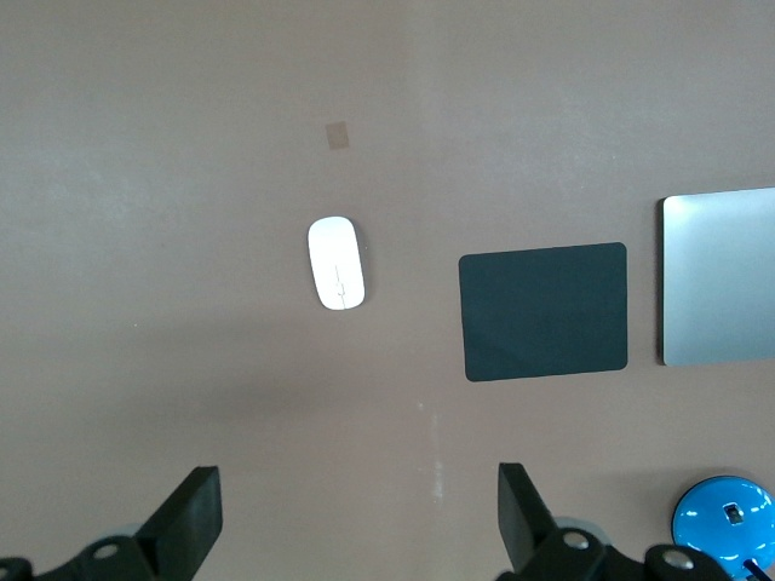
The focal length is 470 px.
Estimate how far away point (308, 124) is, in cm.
55.4
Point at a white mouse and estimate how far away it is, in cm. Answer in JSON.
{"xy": [334, 257], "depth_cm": 56.1}
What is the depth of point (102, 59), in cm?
54.3
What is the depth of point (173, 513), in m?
0.12
